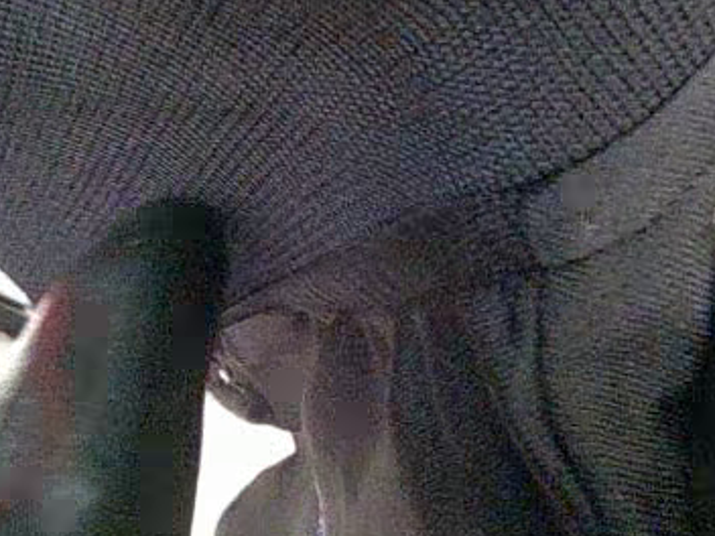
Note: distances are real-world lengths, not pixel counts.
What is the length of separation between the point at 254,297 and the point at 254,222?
14mm

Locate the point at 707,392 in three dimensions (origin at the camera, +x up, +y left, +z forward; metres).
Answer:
(-0.010, -0.030, 0.071)

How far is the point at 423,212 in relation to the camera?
0.08 metres

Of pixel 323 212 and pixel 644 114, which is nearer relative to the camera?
pixel 644 114

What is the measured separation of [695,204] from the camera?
69 millimetres

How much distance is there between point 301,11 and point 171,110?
0.02 metres

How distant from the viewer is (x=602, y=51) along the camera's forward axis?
6.2 centimetres

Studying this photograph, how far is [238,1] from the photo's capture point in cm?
7.4

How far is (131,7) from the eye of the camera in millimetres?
78

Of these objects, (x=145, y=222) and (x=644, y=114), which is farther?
(x=145, y=222)

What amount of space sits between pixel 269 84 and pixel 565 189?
0.03m

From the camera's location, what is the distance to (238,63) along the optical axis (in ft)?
0.26

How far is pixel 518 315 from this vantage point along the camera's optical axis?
0.07 m

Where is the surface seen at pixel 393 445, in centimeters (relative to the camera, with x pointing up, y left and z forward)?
(-1.9, -0.4, 9.0)

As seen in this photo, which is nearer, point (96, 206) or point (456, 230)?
point (456, 230)

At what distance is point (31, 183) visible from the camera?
98 millimetres

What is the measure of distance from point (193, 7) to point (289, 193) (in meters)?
0.02

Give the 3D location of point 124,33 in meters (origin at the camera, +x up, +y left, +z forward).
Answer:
(0.024, 0.024, 0.081)

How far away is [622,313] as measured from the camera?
6.9 cm

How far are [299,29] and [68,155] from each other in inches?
1.43

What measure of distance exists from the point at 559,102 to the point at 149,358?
41 millimetres
